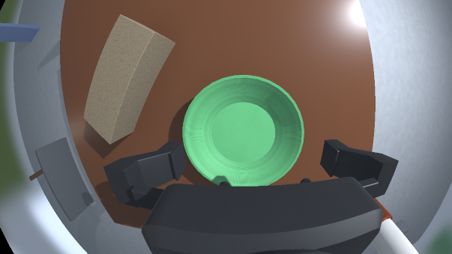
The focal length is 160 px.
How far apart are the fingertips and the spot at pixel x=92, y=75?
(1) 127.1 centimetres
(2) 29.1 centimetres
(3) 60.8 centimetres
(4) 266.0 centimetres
(2)
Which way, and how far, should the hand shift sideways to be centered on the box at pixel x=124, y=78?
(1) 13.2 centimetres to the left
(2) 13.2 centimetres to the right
(1)
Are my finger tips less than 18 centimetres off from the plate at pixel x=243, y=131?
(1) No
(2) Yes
(2)
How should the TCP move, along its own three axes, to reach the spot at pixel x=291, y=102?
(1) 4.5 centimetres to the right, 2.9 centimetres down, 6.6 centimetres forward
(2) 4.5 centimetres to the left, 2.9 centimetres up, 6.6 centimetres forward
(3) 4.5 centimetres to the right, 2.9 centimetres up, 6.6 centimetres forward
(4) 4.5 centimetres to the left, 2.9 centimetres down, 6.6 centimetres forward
(3)
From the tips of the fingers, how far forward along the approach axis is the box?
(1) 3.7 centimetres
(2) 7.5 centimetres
(1)
